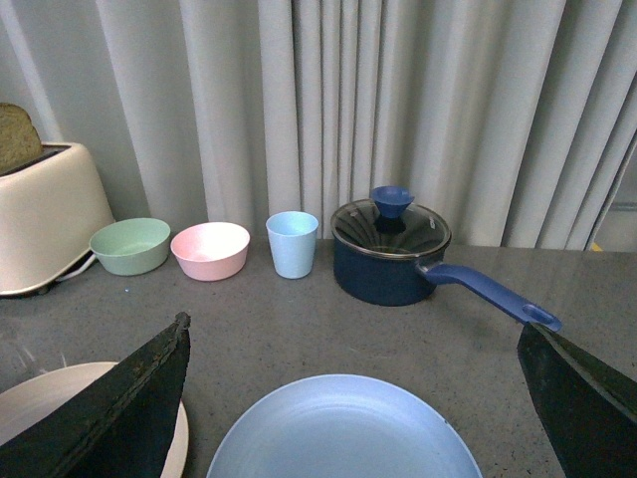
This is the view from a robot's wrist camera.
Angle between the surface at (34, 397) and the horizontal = 27°
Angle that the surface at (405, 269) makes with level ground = 86°
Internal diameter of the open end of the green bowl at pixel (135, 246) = 0.102 m
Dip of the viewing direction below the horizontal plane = 30°
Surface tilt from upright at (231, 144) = 0°
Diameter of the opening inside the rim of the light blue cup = 0.072 m
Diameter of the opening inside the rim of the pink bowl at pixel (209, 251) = 0.107 m
